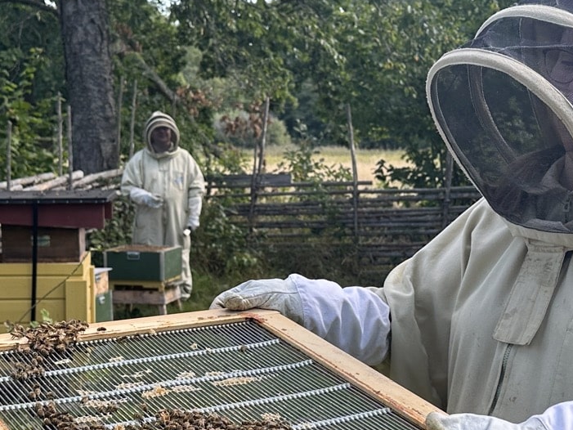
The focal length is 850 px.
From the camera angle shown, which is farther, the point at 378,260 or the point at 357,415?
the point at 378,260

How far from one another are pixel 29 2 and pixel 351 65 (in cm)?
490

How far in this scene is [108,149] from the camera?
11.7 metres

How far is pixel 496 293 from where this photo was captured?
197cm

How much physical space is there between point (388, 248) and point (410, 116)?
2154 mm

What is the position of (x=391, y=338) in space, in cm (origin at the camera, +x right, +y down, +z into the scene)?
(28, 33, 226)

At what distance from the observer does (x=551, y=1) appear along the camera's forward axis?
1.84 m

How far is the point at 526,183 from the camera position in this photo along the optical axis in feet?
6.33

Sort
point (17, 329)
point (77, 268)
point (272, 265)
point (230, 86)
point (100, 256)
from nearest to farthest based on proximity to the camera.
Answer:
point (17, 329)
point (77, 268)
point (100, 256)
point (272, 265)
point (230, 86)

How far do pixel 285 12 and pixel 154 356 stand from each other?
426 inches

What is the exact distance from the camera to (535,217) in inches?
74.2

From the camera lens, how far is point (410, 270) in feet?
7.56

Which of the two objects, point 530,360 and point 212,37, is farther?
point 212,37

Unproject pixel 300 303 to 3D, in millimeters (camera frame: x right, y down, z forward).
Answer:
(37, 239, 2286)

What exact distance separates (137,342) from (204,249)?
8.83 metres

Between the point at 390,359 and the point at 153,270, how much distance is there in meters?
5.11

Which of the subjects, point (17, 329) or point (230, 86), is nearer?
point (17, 329)

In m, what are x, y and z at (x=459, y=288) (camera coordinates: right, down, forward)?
(0.44, 0.18, 2.15)

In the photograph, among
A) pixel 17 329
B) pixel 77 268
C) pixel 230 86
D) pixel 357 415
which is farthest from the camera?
pixel 230 86

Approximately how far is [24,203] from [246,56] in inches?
310

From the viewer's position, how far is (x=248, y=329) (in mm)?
2275

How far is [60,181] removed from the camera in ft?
31.5

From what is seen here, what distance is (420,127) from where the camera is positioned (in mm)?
12287
